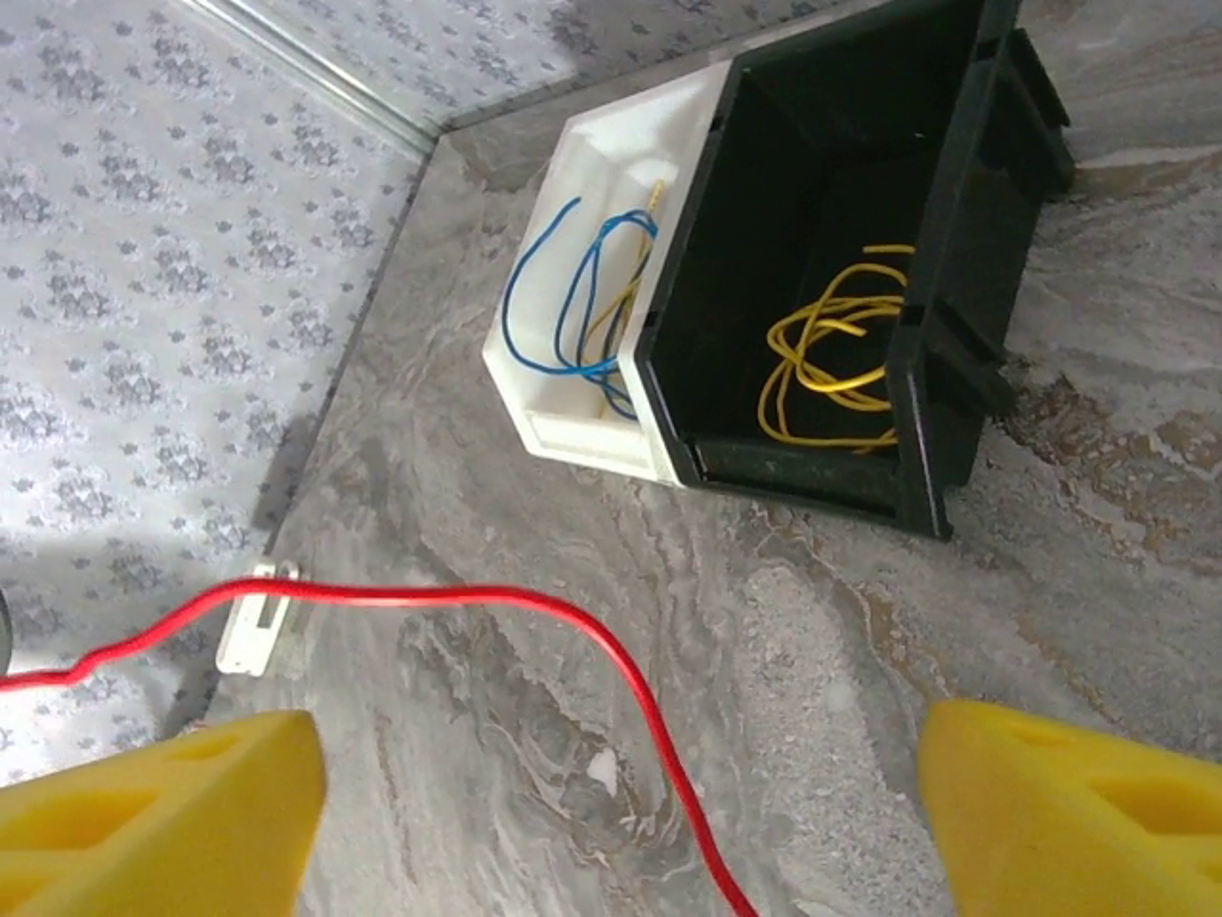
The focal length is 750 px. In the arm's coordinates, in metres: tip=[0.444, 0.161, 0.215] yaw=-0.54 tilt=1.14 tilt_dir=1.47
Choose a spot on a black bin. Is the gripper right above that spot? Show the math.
Black bin: at (902, 123)
Going straight down, the gripper lands at: (1078, 816)
Offset right in the picture ≈ 0.022 m, ignoring height (the point only appears left of the landing spot because of the viewpoint)
Offset up in the picture ≈ 0.259 m
Picture right, in the arm's axes = (cos(yaw), sin(yaw)) = (cos(-0.54), sin(-0.54)) = (0.858, -0.514)
Picture up, in the arm's axes = (-sin(yaw), cos(yaw)) = (0.514, 0.858)
Move = offset right · picture right + offset up · picture up = 0.022 · (0.858, -0.514) + 0.259 · (0.514, 0.858) = (0.152, 0.211) m
New position = tip + move = (0.444, 0.161) + (0.152, 0.211) = (0.596, 0.372) m
Length of the move = √(0.152² + 0.211²) = 0.260 m
Lined up (within 0.02 m)? 0.260 ≥ 0.02, so no
